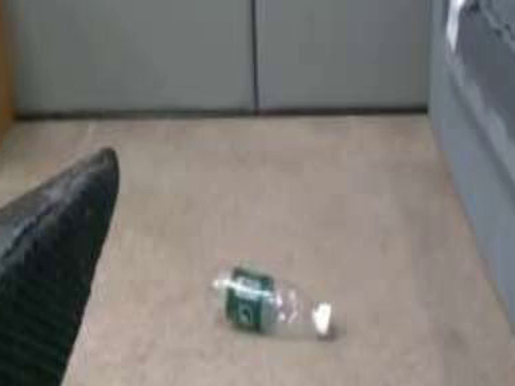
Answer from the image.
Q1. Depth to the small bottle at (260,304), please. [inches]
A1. 38.1 inches

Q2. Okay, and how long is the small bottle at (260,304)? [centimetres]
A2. 17.9 centimetres

